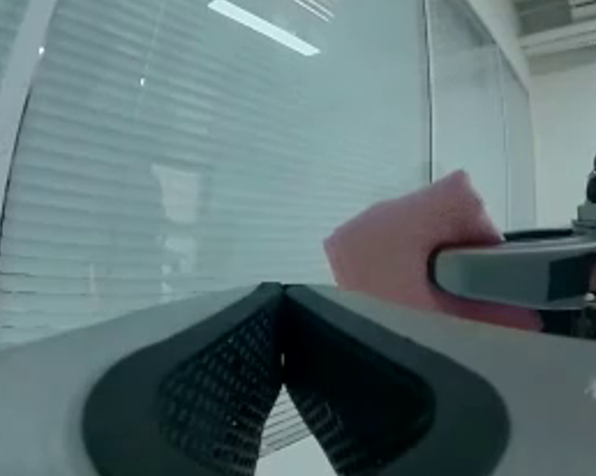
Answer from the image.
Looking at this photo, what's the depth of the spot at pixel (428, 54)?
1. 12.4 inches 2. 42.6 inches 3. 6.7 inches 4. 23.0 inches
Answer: 2.
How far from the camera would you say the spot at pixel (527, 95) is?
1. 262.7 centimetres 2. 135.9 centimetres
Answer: 1.
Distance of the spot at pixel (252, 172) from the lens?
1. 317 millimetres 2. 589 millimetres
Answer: 2.
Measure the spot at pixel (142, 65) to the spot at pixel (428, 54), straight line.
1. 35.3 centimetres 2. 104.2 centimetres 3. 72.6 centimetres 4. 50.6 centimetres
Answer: 2.
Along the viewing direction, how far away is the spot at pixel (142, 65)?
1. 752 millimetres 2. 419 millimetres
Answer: 2.
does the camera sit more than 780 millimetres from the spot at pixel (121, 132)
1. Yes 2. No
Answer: 2.
